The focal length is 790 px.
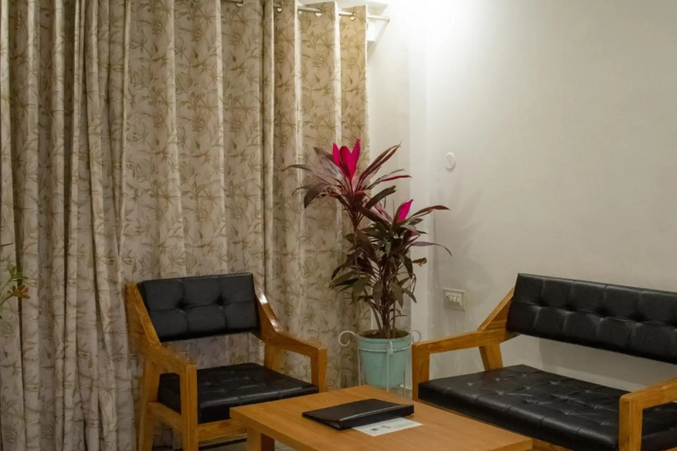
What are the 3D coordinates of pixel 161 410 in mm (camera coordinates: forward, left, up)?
(3628, 792, -832)

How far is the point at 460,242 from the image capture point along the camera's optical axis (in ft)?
15.0

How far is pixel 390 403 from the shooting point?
3028 millimetres

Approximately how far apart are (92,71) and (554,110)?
226 centimetres

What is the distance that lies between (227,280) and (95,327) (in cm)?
68

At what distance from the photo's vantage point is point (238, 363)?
445 centimetres

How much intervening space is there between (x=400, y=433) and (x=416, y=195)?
2.18 m

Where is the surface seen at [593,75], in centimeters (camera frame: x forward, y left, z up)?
(373, -122, 72)

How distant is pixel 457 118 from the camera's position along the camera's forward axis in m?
4.54

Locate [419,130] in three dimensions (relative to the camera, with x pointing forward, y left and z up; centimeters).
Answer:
(473, -49, 57)

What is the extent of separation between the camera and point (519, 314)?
12.6 feet

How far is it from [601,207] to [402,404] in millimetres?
1446

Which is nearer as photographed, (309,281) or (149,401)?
(149,401)

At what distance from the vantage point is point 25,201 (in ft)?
12.2

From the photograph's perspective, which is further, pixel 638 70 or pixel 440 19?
pixel 440 19

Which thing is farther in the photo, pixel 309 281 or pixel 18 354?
pixel 309 281

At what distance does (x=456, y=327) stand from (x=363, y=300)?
0.58m

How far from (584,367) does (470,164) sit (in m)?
1.30

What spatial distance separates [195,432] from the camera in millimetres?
3385

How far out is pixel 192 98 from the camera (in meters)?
4.27

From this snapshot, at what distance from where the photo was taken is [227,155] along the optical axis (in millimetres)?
4389
